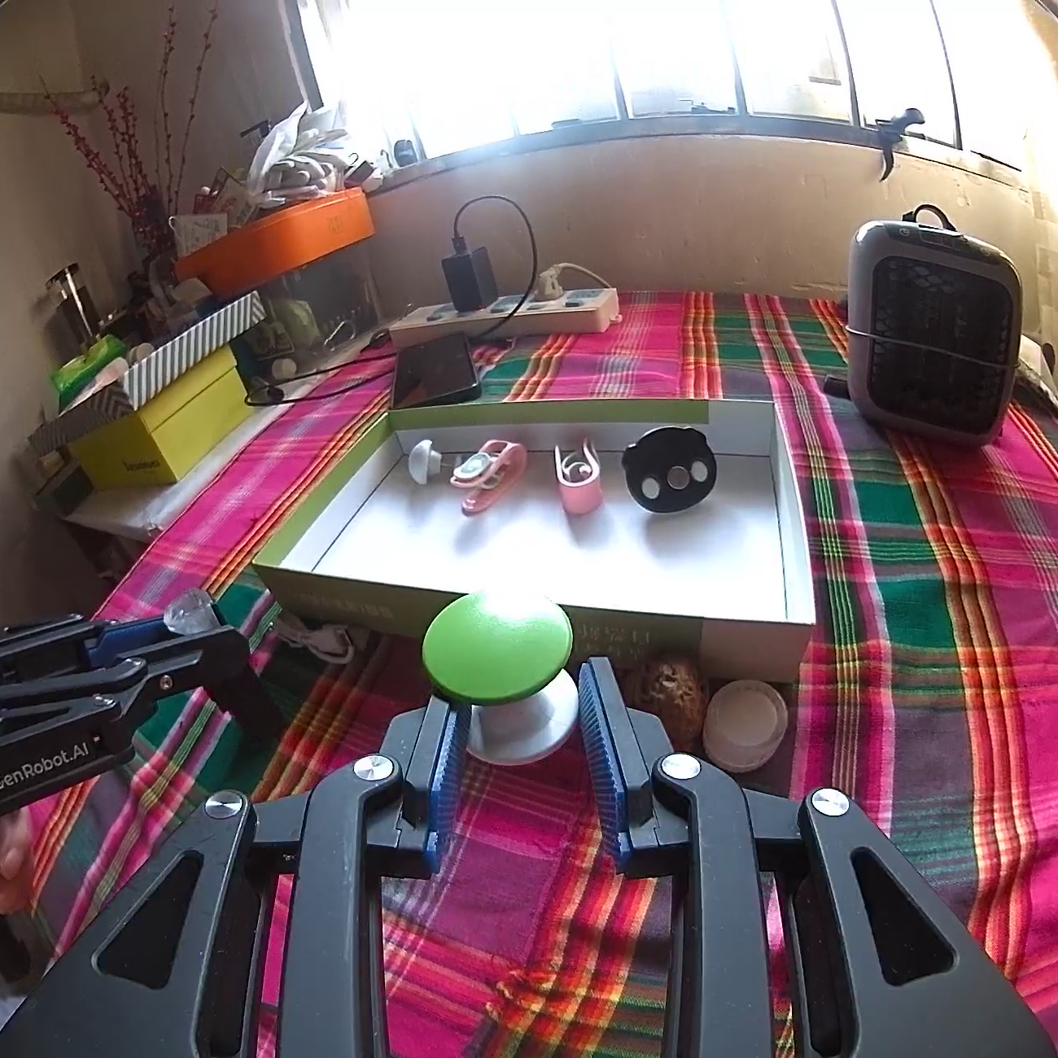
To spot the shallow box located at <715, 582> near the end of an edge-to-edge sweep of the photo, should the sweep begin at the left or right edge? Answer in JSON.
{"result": "left"}
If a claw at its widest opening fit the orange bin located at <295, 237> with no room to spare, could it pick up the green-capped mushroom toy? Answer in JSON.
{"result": "yes"}
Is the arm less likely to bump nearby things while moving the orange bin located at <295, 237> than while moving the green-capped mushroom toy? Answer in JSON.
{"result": "no"}
